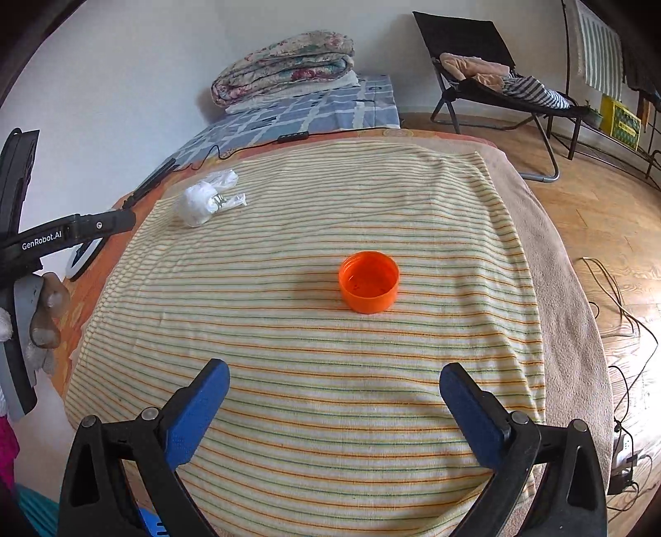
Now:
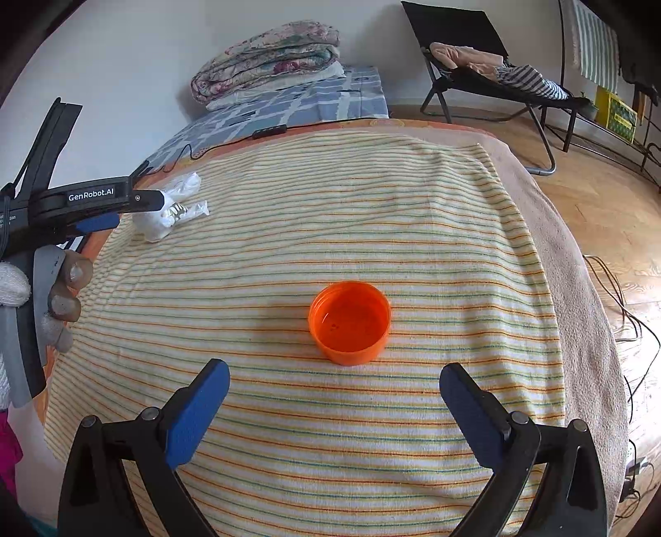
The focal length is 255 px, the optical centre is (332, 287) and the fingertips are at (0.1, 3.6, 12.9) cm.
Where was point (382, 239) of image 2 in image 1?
[393, 226]
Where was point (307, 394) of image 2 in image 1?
[334, 335]
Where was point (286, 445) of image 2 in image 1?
[317, 375]
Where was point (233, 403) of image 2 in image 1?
[272, 345]
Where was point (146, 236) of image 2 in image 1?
[187, 221]
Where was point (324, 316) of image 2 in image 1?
[350, 273]
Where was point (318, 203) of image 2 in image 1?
[341, 198]
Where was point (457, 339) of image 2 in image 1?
[450, 298]
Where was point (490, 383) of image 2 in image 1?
[476, 330]
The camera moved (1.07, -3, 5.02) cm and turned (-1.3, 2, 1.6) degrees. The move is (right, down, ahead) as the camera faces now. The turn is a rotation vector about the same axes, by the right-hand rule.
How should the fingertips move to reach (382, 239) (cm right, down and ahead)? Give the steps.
In image 1: (393, 226)
Lens distortion: too large to triangulate
Depth by eye ~ 18.8 cm
Right of the camera = (x - centre x) * depth / focal length = (382 - 332) * 18.8 / 255 = 3.7 cm
Down from the camera = (y - centre y) * depth / focal length = (239 - 287) * 18.8 / 255 = -3.5 cm
Offset = (right, down, depth) - fingertips = (3.7, -3.5, 18.8) - (0.1, 3.6, 12.9) = (3.6, -7.1, 5.9) cm
Between the fingers? no
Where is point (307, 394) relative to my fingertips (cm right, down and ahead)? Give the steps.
In image 1: (334, 335)
Lens distortion: too large to triangulate
Depth by eye ~ 13.6 cm
Right of the camera ~ -1.4 cm
Down from the camera ~ 6.1 cm
Offset = (right, down, depth) - fingertips = (-1.4, 6.1, 13.6) - (0.1, 3.6, 12.9) = (-1.5, 2.5, 0.7) cm
Between the fingers? no
